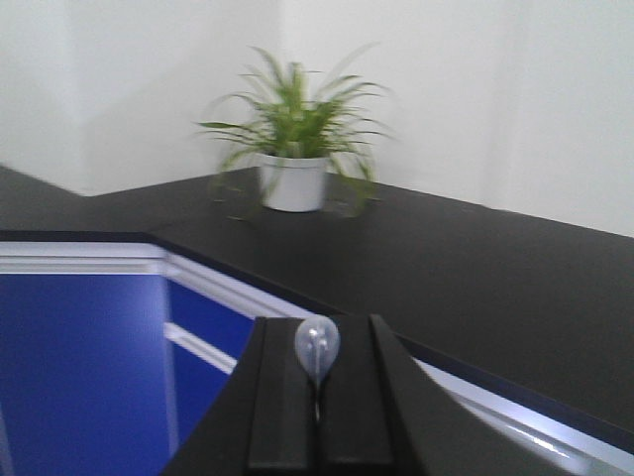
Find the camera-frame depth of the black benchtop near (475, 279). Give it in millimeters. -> 829 mm
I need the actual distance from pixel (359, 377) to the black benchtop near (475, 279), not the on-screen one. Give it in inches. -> 30.8 in
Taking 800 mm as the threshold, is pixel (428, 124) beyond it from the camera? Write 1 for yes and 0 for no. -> 1
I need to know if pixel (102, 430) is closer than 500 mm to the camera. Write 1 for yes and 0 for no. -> 0
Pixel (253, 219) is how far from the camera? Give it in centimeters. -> 107.2 cm
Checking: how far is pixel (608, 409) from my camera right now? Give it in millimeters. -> 534 mm
